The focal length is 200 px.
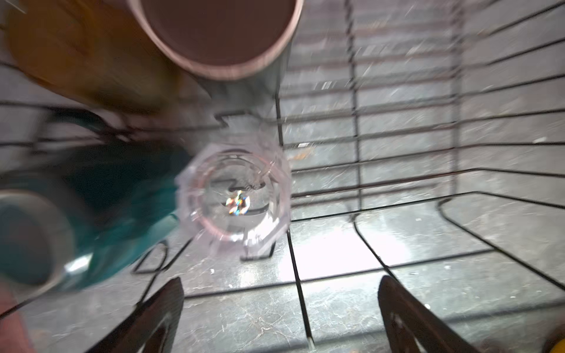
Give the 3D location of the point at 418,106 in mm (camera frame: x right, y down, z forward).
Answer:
(159, -73, 227)

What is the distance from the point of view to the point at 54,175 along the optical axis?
0.298ft

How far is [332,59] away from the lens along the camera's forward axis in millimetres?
213

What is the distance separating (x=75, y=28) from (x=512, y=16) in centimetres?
39.3

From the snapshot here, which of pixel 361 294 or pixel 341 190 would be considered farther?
pixel 361 294

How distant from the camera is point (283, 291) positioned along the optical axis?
0.837 ft

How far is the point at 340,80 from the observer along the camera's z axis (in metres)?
0.22

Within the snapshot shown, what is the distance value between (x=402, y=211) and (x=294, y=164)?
0.15 m

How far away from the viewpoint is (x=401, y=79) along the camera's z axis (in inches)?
8.71

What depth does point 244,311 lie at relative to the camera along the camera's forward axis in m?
0.26

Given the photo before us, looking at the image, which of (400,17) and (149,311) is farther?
(400,17)

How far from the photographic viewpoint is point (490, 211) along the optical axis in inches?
10.02

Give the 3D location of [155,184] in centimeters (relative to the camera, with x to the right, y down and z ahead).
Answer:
(-8.5, 0.6, 13.5)

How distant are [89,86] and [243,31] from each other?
0.319ft

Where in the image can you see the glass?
(233, 199)

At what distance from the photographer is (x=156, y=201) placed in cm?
13.1

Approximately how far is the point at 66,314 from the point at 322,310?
320mm

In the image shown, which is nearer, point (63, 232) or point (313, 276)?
point (63, 232)
